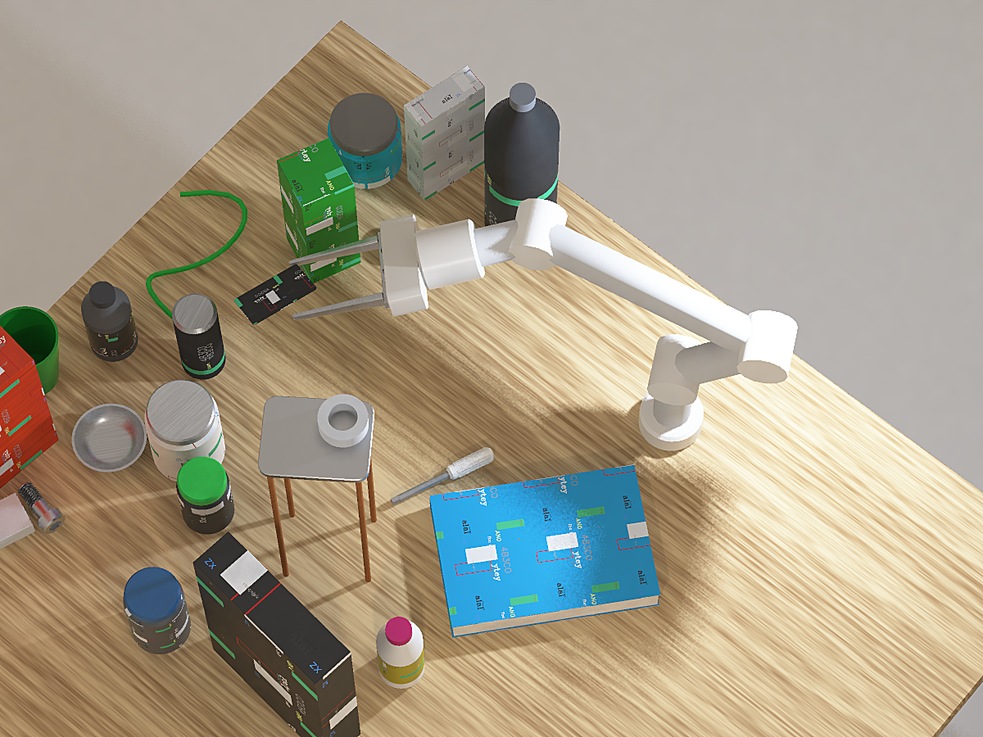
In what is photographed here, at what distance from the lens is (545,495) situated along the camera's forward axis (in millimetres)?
3619

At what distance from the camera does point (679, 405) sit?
3.600 m

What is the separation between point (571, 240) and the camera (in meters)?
3.530

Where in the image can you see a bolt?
(42, 508)

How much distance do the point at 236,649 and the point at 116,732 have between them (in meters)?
0.184

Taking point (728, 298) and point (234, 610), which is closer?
point (234, 610)

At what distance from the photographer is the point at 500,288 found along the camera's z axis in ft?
12.377

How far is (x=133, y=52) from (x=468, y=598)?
5.268ft

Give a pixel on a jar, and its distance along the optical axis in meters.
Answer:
(156,610), 3.473 meters

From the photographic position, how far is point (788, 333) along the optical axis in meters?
3.444

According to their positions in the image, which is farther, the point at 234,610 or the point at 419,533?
the point at 419,533

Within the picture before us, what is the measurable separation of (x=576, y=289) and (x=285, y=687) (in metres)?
0.667

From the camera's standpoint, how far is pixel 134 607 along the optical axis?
3.475m

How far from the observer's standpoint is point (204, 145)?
4.802 meters

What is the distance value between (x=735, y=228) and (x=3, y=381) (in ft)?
5.190

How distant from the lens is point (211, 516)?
11.754 feet

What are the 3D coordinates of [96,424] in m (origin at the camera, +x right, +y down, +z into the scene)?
(-0.470, 0.067, 3.687)

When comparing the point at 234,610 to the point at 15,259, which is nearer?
the point at 234,610

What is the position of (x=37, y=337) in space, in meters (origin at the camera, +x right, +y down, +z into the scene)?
(-0.542, -0.037, 3.699)
